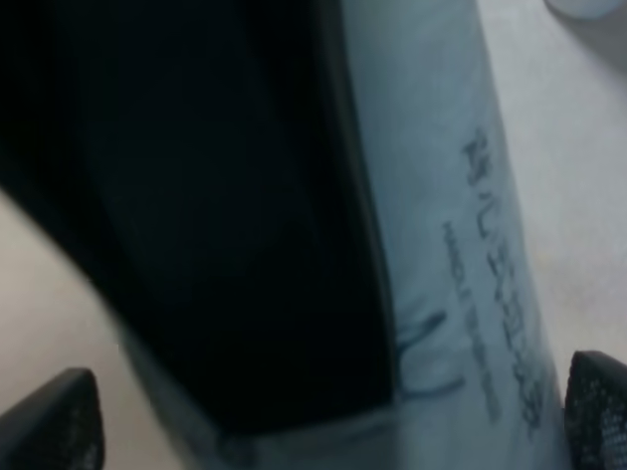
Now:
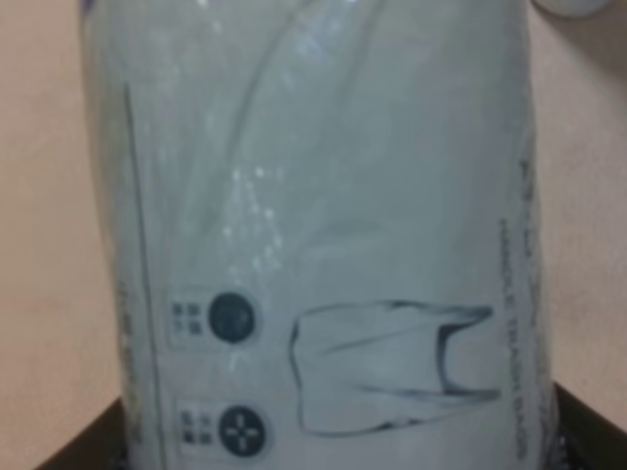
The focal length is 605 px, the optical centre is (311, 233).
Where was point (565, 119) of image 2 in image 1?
[580, 116]
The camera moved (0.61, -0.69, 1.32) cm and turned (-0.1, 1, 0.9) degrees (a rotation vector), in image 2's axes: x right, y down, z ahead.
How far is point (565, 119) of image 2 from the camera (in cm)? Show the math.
Match in image 1: (580, 116)
Lens distortion: small
With the camera's turn undone = (580, 116) rotated by (0.1, -1, -0.9) degrees = (566, 112)
Parallax in y = 112 − 119 = -7 px, too small to triangulate
Estimated depth ≈ 35.8 cm
